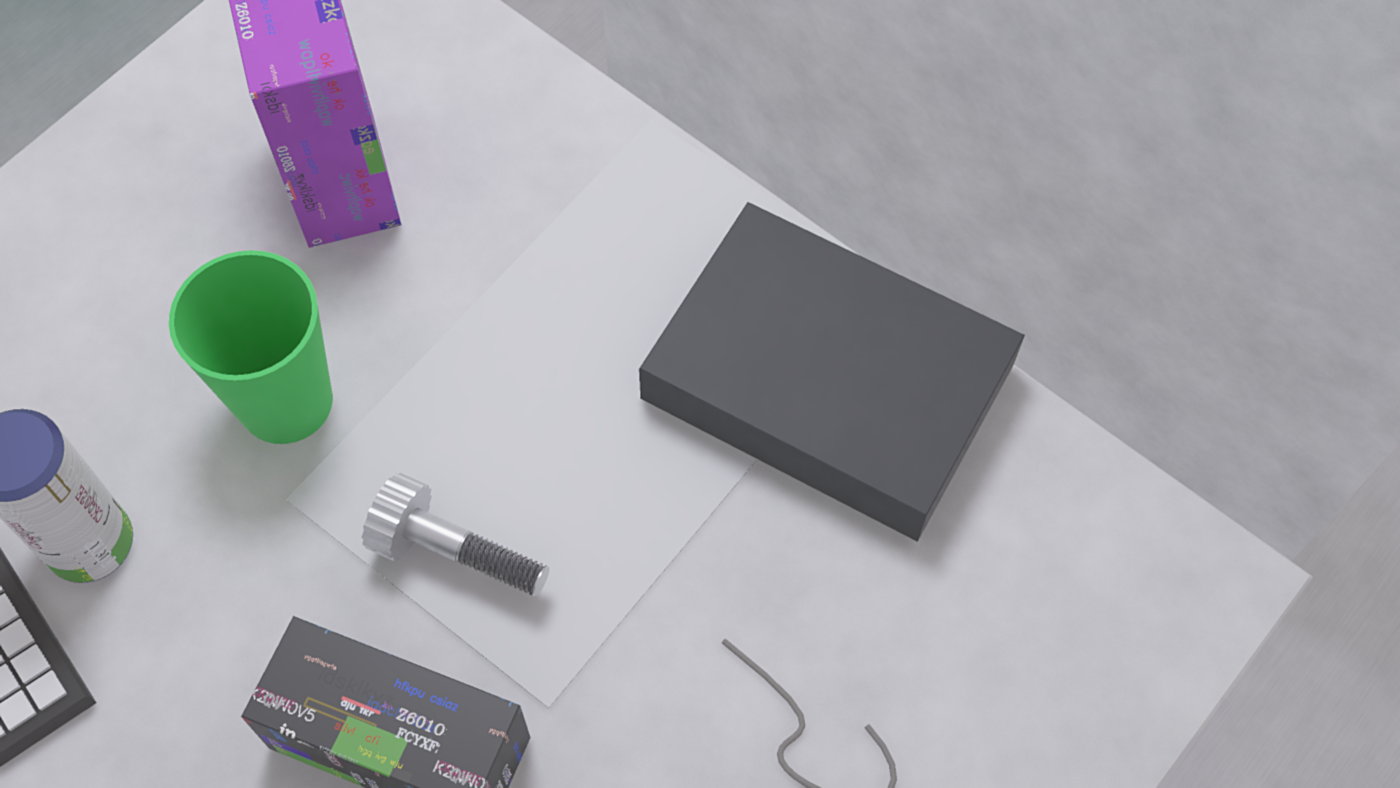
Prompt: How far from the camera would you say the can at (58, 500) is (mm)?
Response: About 909 millimeters

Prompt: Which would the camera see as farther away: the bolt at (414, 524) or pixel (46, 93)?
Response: Pixel (46, 93)

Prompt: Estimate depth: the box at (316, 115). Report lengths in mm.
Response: About 986 millimeters

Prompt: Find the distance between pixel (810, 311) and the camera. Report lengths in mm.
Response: About 1035 millimeters

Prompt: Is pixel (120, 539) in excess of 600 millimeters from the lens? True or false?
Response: True

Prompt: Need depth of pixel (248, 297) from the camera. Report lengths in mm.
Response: About 1003 millimeters

